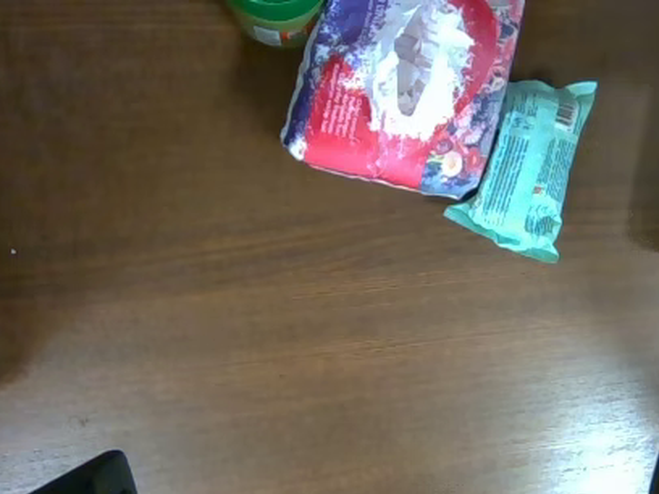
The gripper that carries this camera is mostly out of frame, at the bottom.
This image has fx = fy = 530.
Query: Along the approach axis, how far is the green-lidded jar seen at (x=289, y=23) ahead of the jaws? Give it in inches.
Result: Still 10.3 inches.
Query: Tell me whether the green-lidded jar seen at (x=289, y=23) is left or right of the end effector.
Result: My answer: left.
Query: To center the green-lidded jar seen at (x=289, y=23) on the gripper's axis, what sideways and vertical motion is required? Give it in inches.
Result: Move 2.4 inches left and 3.1 inches up.
